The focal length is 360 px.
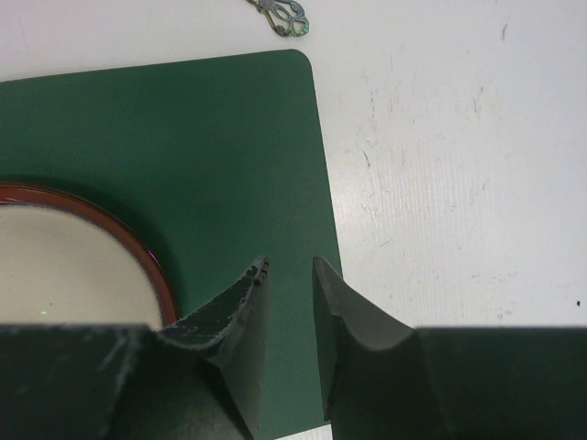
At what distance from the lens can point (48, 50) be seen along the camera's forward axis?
22.8 cm

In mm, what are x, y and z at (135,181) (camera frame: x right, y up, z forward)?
(-110, 29, 244)

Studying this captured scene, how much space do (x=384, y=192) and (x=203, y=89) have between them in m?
0.15

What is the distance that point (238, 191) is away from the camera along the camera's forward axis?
0.26m

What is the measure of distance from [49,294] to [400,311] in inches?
10.22

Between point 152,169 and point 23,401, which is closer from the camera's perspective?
point 23,401

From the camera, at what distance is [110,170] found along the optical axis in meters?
0.24

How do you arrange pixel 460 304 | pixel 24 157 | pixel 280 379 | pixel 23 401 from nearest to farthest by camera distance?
pixel 23 401 < pixel 24 157 < pixel 280 379 < pixel 460 304

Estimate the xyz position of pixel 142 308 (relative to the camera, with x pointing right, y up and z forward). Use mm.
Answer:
(-106, -60, 247)

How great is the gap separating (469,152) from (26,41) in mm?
325

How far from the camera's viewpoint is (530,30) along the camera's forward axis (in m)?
0.29

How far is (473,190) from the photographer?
29.4cm

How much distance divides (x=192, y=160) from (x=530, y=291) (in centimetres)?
31.0

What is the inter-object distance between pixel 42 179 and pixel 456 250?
12.34 inches

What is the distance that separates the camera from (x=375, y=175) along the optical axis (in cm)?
27.8

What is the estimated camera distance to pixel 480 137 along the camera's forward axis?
289 millimetres

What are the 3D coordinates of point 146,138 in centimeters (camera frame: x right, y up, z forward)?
(-10.1, 5.7, 24.2)

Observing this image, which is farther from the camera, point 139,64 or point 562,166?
point 562,166

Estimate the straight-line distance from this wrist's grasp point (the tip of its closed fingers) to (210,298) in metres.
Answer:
0.13

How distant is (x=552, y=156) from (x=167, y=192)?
31.8 cm

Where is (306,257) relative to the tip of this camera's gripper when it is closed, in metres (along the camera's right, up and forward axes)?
(0.010, -0.009, 0.125)

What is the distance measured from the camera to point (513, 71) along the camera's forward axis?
28.8cm

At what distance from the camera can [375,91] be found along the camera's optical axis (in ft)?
0.88

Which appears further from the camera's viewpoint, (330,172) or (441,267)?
(441,267)

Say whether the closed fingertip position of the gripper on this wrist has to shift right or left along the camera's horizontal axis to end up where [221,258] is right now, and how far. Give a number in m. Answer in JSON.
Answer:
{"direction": "left", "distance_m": 0.052}

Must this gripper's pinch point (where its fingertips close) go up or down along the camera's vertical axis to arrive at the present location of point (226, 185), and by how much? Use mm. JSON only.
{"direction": "up", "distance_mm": 44}

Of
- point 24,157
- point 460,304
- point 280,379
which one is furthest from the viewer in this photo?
point 460,304
